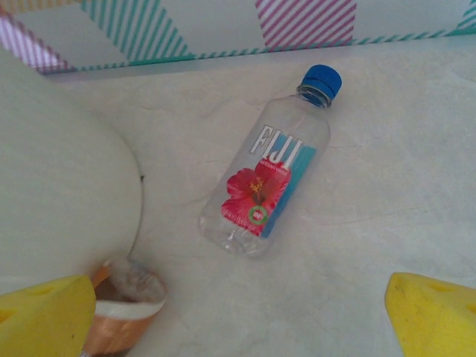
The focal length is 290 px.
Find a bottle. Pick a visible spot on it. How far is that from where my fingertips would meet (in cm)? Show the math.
Where the fingertips would meet: pixel (239, 289), depth ≈ 9.3 cm
Bottle: pixel (290, 134), depth ≈ 21.3 cm
Forward = object depth - fingertip depth = 21.3 - 9.3 = 12.0 cm
Right of the fingertips ≈ 3.9 cm
Down from the fingertips ≈ -6.8 cm
Straight-line distance = √(forward² + right² + down²) = √(12.0² + 3.9² + (-6.8)²) = 14.3 cm
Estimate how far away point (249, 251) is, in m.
0.209
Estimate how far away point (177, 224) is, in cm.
27.6
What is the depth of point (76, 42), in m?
0.339
